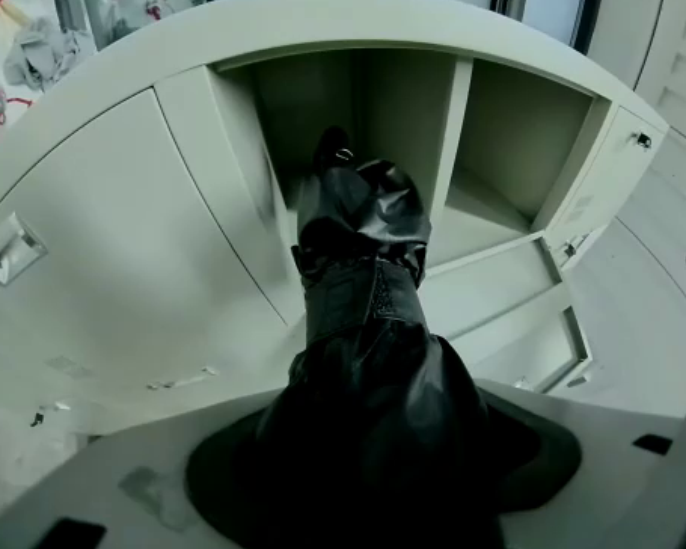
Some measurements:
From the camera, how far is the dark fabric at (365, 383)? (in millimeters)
95
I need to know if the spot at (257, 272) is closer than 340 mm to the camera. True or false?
true
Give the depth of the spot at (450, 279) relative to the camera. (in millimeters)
295
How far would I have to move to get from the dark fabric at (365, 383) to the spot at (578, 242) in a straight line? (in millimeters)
696
